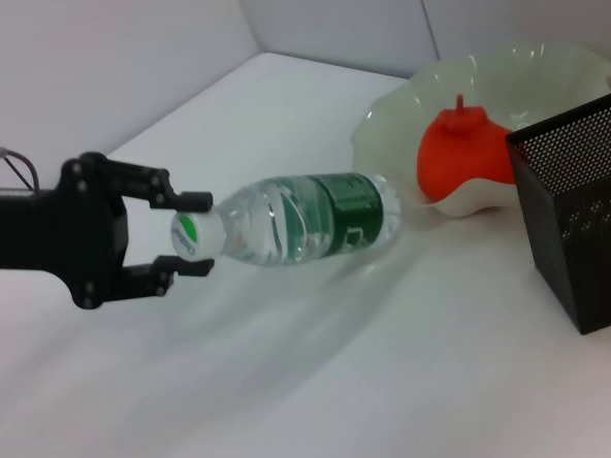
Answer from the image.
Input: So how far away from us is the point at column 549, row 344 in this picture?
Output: The point at column 549, row 344 sits about 38.6 centimetres away.
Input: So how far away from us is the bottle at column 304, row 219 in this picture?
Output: The bottle at column 304, row 219 sits about 42.3 centimetres away.
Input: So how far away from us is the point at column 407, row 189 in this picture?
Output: The point at column 407, row 189 sits about 54.1 centimetres away.
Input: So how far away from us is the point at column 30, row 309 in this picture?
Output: The point at column 30, row 309 sits about 67.5 centimetres away.
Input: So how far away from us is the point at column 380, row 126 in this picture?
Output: The point at column 380, row 126 sits about 57.9 centimetres away.
